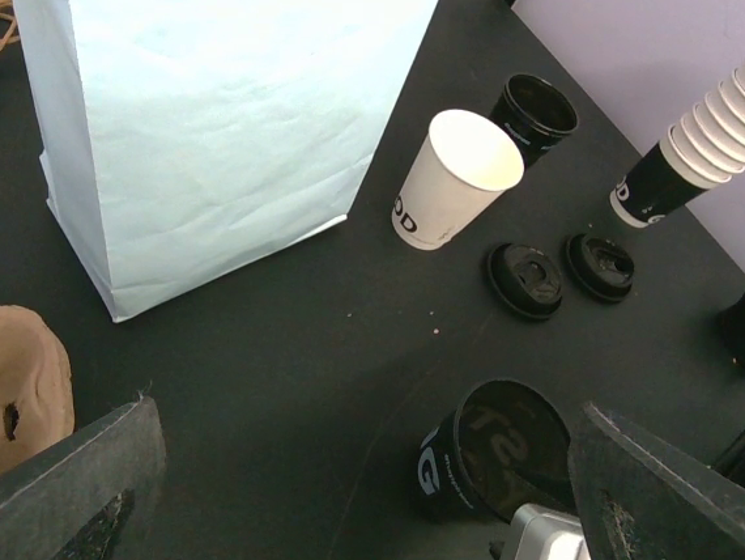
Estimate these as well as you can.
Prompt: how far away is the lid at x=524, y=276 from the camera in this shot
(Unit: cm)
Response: 49.4 cm

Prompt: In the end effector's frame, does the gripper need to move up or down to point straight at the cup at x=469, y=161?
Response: Down

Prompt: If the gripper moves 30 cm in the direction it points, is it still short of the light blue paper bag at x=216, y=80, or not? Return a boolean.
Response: False

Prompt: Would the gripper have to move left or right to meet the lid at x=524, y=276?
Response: Right

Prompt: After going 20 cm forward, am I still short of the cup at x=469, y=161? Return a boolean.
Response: True

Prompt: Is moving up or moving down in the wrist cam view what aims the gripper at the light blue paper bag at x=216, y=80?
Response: Up

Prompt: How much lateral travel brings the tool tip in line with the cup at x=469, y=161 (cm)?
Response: Right: 8.9 cm

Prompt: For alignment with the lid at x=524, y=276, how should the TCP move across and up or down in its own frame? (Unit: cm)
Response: Right: 14.8 cm, down: 15.8 cm

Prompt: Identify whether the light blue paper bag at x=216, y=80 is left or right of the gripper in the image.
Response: Left

